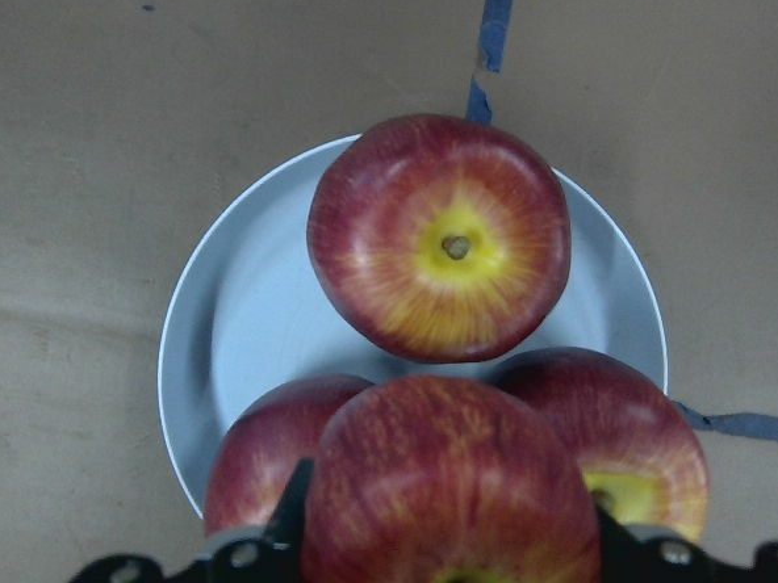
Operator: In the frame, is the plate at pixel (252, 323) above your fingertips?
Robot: yes
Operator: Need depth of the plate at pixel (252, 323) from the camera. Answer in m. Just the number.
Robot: 0.231
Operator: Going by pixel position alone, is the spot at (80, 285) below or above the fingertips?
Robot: above
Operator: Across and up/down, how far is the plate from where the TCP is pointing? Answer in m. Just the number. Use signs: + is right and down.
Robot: (-0.061, -0.031)
